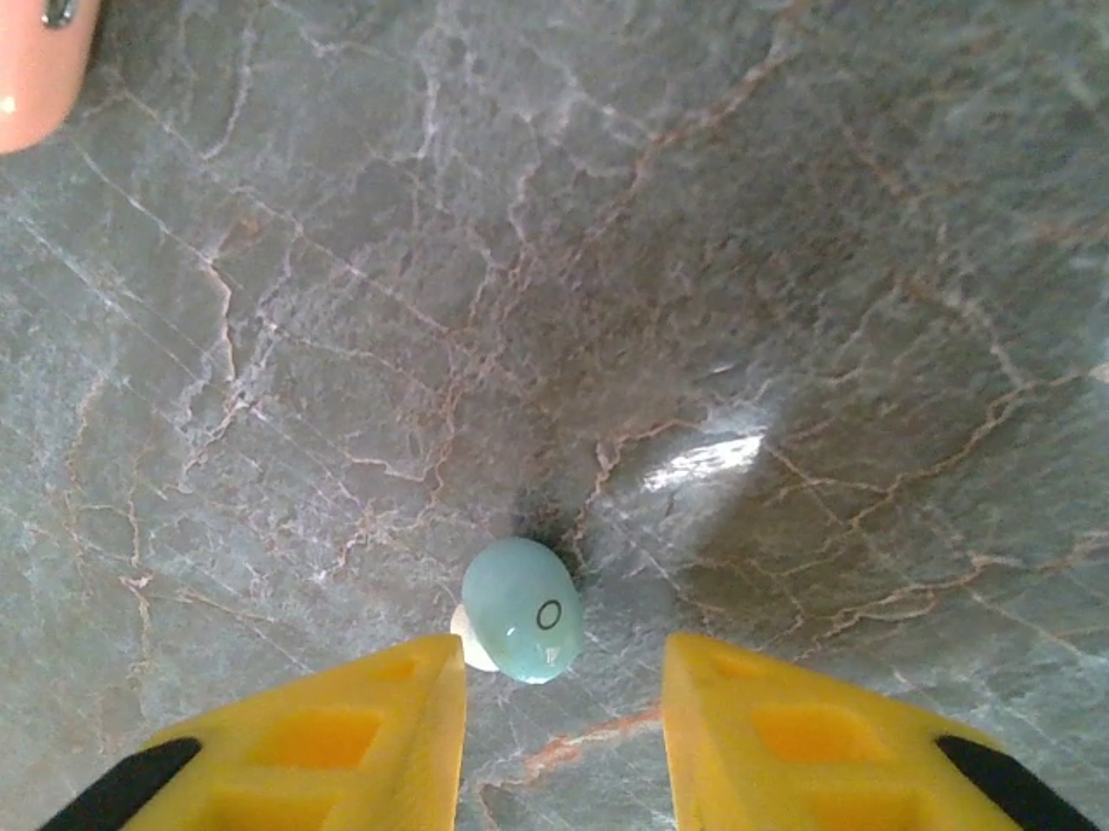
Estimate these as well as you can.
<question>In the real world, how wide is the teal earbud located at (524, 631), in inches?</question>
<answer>0.7 inches</answer>
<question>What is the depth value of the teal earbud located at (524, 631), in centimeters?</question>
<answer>9.1 centimeters</answer>
